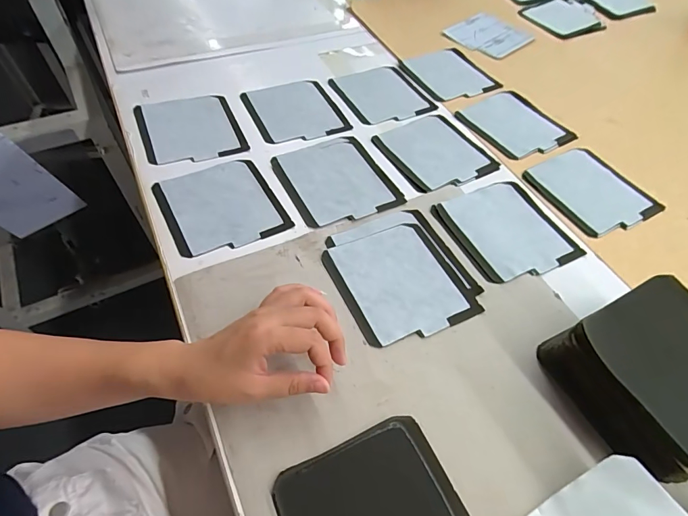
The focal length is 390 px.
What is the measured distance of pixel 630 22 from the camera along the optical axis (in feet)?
2.577

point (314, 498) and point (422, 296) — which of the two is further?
point (422, 296)

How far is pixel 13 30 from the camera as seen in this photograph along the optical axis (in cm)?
93.4

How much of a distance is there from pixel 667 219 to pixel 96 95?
0.967m

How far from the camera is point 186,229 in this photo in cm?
44.7

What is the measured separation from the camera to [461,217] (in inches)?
19.05

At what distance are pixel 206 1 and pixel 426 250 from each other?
2.754ft

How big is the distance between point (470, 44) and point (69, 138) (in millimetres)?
737

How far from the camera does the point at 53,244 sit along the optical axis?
1.037m

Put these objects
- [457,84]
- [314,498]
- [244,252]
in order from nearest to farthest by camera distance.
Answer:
1. [314,498]
2. [244,252]
3. [457,84]

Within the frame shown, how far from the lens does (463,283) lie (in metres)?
0.433

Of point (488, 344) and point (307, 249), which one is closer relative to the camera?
point (488, 344)

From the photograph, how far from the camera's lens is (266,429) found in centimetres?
33.5

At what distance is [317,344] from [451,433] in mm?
145

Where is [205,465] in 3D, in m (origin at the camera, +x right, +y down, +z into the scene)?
(-0.166, 0.249, 0.475)

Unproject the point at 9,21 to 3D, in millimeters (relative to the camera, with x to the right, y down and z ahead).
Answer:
(-767, -542, 906)

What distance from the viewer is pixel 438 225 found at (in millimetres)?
481

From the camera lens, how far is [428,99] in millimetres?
622

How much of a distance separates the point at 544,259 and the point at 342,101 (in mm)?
367

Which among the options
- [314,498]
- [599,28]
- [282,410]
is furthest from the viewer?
[599,28]

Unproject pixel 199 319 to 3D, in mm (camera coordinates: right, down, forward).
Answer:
(-144, 61, 392)

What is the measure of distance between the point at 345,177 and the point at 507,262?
0.735 feet

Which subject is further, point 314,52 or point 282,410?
point 314,52
